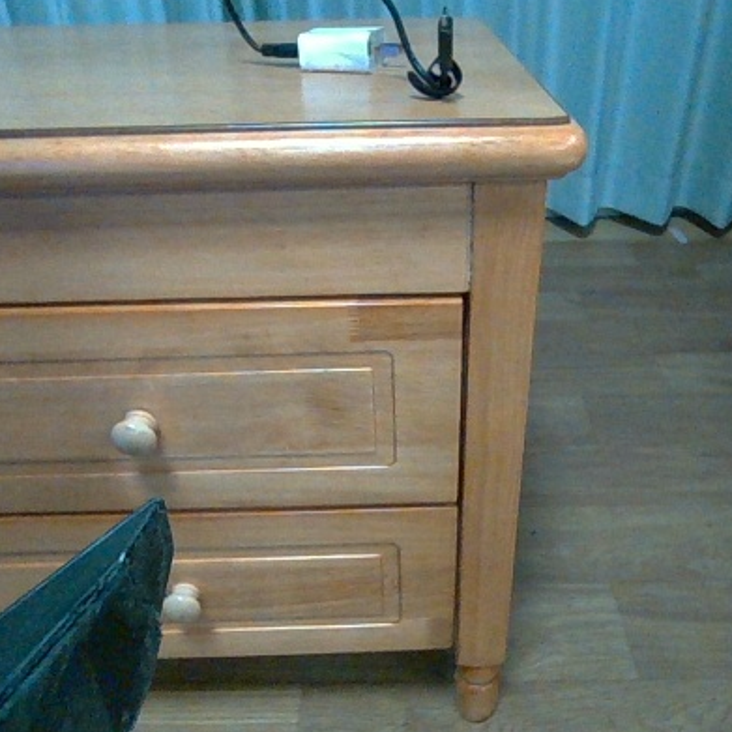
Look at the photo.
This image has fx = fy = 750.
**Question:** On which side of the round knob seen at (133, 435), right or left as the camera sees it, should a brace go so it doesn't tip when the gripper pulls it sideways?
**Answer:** right

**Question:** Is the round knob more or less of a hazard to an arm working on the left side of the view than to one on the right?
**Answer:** more

